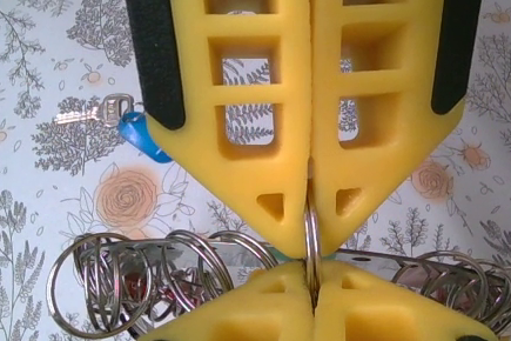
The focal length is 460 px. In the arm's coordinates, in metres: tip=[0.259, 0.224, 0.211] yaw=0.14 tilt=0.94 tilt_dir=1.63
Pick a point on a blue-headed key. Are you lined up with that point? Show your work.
Blue-headed key: pixel (140, 140)
Spot straight below the gripper: (277, 333)
Gap right in the picture ≈ -0.093 m
Gap up in the picture ≈ 0.118 m
Picture right, in the arm's axes = (cos(yaw), sin(yaw)) = (cos(0.14), sin(0.14)) = (0.990, 0.140)
Picture up, in the arm's axes = (-sin(yaw), cos(yaw)) = (-0.140, 0.990)
Move = gap right × picture right + gap up × picture up = -0.093 × (0.990, 0.140) + 0.118 × (-0.140, 0.990) = (-0.109, 0.104) m
New position = tip + move = (0.259, 0.224) + (-0.109, 0.104) = (0.150, 0.328) m
Distance to move = √((-0.109)² + 0.104²) = 0.151 m
Lined up (within 0.02 m)? 0.151 ≥ 0.02, so no
